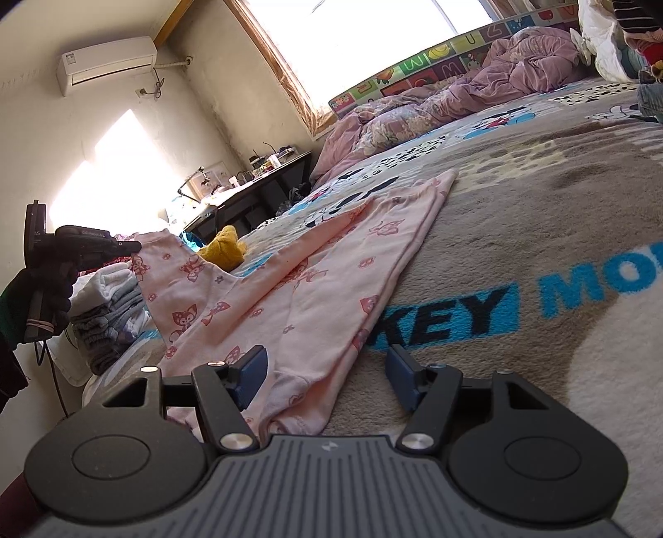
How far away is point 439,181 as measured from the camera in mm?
342

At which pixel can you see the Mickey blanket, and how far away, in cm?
[518, 214], 19.2 cm

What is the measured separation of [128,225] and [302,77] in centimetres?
149.2

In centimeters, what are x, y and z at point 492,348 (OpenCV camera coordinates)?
(7.0, 3.0, 11.6)

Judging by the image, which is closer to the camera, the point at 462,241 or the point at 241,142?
the point at 462,241

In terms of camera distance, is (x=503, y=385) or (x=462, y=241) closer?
(x=503, y=385)

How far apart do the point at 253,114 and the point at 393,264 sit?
7.593 ft

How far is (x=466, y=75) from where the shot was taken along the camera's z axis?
1218mm

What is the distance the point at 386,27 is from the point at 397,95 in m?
0.490

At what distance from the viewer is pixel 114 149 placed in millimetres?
1566

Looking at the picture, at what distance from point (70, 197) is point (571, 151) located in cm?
213.6

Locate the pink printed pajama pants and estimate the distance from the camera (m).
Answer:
(314,285), 0.245 m

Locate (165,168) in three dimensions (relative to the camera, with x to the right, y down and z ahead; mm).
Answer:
(-1141, -775, 1852)

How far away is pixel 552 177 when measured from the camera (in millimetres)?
209

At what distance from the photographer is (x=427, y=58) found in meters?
1.312

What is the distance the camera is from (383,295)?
7.58 inches

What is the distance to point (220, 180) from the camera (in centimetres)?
219.2

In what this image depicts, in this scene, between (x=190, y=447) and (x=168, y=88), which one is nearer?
(x=190, y=447)

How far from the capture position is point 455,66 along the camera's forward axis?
50.32 inches
